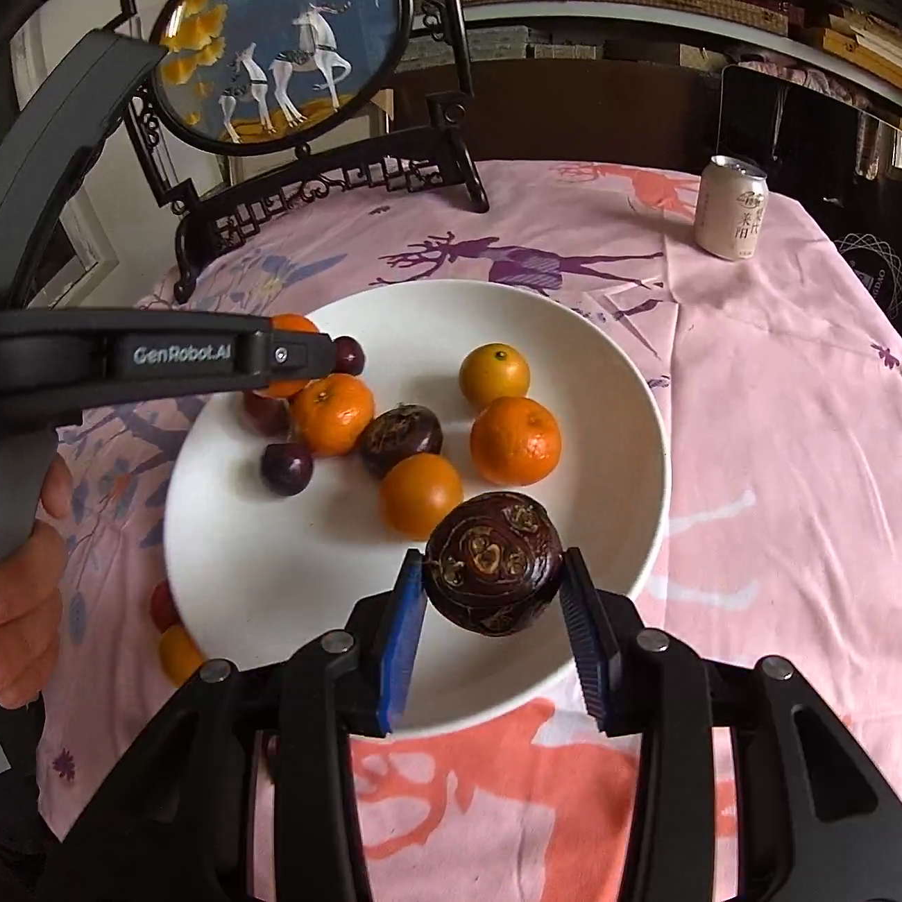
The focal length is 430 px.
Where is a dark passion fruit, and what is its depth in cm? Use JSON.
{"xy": [493, 563], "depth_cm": 10.8}
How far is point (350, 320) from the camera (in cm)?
25.8
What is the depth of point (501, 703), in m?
0.121
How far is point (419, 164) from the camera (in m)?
0.416
